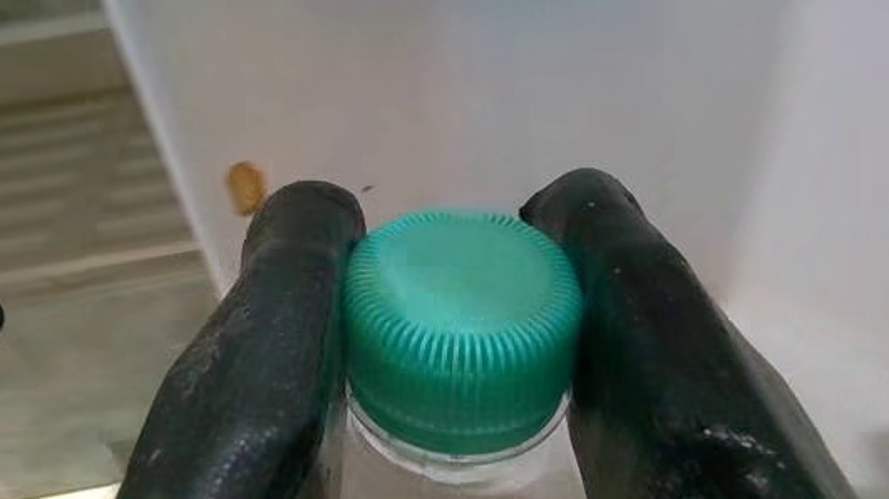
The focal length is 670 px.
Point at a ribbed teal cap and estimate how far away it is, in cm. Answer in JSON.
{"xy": [461, 298], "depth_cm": 7.4}
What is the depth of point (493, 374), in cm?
6.9
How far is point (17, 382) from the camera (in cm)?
49.5
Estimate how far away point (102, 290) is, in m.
0.444
